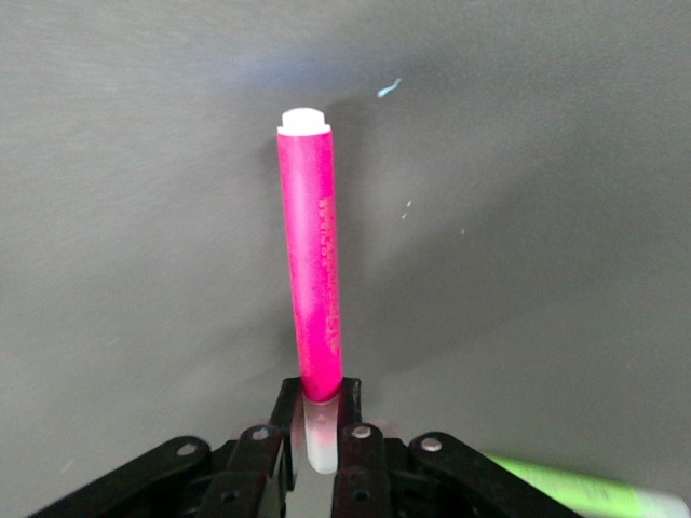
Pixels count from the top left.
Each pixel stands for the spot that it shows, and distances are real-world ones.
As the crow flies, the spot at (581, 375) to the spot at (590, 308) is 3.7 cm.
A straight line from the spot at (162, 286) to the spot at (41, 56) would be 8.4 cm long.
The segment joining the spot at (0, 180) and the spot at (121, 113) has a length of 5.0 cm.
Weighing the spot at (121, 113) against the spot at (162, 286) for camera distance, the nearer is the spot at (121, 113).
